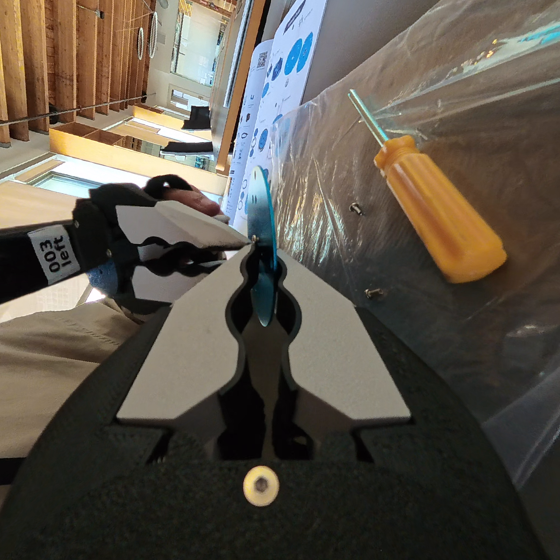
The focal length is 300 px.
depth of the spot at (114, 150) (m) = 4.221
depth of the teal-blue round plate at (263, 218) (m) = 0.127
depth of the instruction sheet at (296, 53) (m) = 0.327
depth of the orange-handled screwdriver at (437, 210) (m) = 0.094
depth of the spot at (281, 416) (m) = 0.202
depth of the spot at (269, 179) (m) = 0.342
